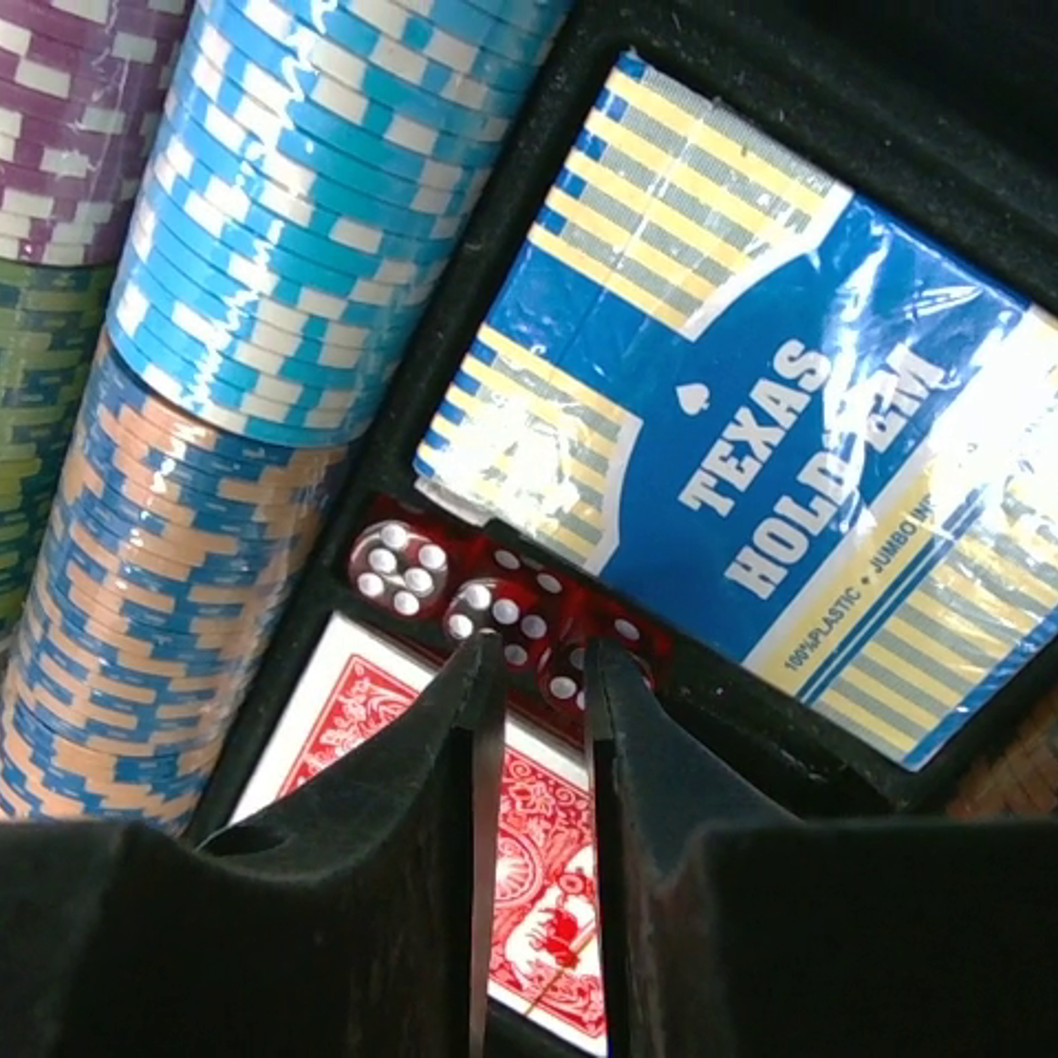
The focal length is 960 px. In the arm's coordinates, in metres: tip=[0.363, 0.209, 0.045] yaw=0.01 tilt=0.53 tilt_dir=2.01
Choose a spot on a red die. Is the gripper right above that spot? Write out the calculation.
Red die: at (400, 560)
Spot straight below the gripper: (554, 645)
Gap right in the image ≈ -0.024 m
Gap up in the image ≈ 0.013 m
Image right, in the arm's axes = (cos(yaw), sin(yaw)) = (cos(0.01), sin(0.01)) = (1.000, 0.010)
Image up, in the arm's axes = (-sin(yaw), cos(yaw)) = (-0.010, 1.000)
Move = gap right × image right + gap up × image up = -0.024 × (1.000, 0.010) + 0.013 × (-0.010, 1.000) = (-0.024, 0.013) m
Goal = tip + move = (0.363, 0.209) + (-0.024, 0.013) = (0.339, 0.222) m
Length of the move = √((-0.024)² + 0.013²) = 0.027 m
Lined up (within 0.02 m)? 0.027 ≥ 0.02, so no
